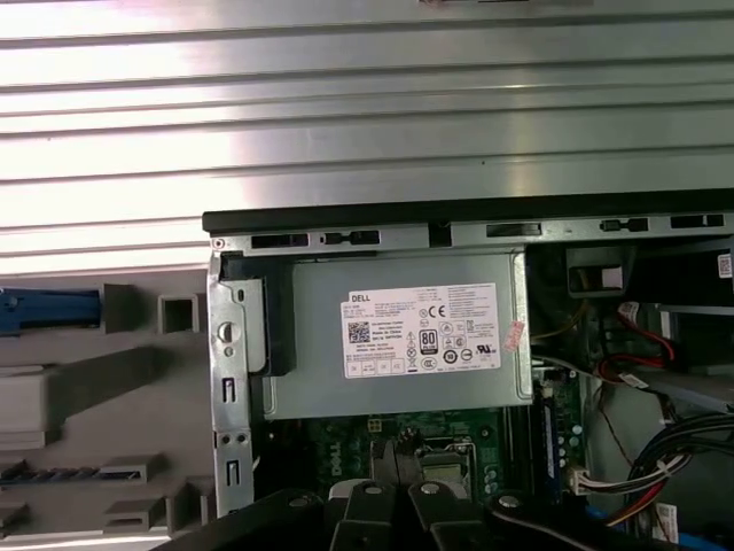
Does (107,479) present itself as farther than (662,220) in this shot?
Yes

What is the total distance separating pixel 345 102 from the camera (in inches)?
15.13

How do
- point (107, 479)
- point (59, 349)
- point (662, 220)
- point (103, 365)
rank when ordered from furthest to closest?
point (59, 349)
point (107, 479)
point (103, 365)
point (662, 220)

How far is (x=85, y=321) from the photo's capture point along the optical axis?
32.0cm

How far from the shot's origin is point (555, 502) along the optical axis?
33.8cm

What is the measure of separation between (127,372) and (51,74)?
264 millimetres

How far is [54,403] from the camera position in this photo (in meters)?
0.235

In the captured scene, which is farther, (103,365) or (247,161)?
(247,161)

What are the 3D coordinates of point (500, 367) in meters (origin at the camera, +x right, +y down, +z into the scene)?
(0.067, 0.042, 0.224)

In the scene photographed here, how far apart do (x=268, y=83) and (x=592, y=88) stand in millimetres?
278

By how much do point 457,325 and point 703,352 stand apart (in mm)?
193

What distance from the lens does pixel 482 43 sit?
38.9 centimetres

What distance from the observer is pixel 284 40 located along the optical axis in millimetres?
384

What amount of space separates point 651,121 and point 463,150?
167 mm

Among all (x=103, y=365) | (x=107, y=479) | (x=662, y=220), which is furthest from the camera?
(x=107, y=479)

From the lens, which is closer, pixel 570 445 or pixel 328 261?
pixel 328 261

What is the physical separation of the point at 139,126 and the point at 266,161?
11.2cm

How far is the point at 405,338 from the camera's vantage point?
0.224 metres

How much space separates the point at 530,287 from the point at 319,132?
0.219m

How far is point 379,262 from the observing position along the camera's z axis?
223 millimetres

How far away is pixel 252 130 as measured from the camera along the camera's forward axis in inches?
15.04

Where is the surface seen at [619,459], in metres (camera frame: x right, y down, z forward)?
(0.209, 0.146, 0.369)

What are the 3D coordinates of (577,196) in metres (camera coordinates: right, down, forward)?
(0.101, -0.040, 0.215)
